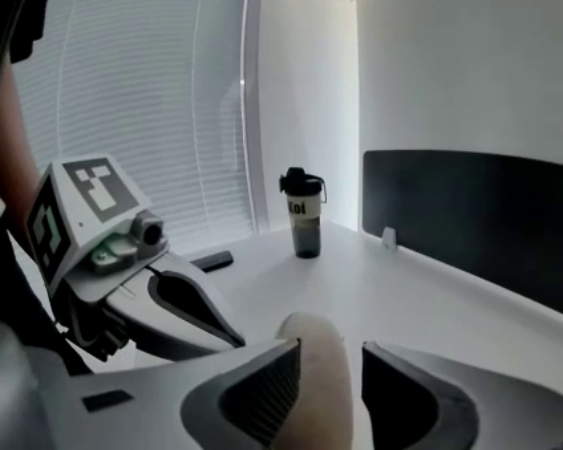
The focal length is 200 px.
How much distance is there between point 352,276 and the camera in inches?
15.83

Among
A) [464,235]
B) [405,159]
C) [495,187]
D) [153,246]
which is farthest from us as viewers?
[405,159]

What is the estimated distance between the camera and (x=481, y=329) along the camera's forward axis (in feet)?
0.624

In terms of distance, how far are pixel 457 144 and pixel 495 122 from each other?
122 mm

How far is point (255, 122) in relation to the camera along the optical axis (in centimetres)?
65.2

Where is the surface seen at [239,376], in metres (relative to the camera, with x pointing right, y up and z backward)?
(-0.019, -0.056, -0.066)

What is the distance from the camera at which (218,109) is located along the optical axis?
0.621 m

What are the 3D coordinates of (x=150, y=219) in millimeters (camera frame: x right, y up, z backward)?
(-110, 5, -163)

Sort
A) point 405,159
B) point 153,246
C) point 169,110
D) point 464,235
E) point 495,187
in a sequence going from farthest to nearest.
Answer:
point 169,110
point 405,159
point 464,235
point 495,187
point 153,246

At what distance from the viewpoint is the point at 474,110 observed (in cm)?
33.4

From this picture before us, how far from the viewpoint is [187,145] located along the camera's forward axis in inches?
24.25

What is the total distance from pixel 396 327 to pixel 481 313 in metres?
0.170

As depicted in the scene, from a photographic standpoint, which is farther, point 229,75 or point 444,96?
point 229,75

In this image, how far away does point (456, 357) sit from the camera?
17.0cm

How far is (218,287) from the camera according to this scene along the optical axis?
43.2 cm

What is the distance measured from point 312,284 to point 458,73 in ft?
2.264

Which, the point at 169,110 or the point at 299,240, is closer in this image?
the point at 299,240

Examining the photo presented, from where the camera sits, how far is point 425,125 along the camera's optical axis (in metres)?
0.477

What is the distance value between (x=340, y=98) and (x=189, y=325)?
88.0 centimetres

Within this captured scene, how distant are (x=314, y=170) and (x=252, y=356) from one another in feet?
2.458

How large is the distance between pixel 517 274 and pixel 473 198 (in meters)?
0.177

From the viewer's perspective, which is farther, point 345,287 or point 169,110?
point 169,110

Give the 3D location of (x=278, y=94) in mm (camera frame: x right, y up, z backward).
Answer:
(-29, 454, -652)
